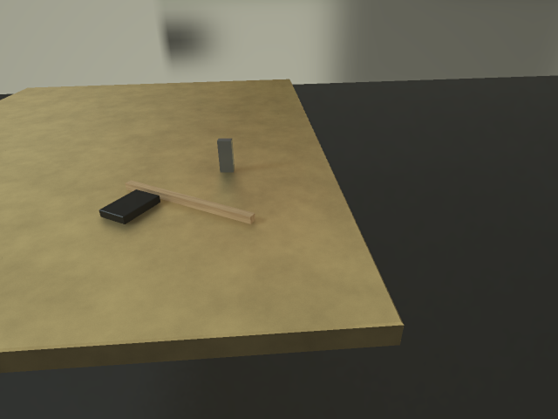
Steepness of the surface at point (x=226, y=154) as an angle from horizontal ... 90 degrees
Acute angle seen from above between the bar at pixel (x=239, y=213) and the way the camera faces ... 61 degrees
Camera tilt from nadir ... 60 degrees
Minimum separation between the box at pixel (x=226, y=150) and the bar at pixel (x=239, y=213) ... 103mm
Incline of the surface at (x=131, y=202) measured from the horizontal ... 0 degrees
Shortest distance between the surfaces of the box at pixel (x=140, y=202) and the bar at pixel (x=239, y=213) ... 8mm
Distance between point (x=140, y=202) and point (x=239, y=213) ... 141mm
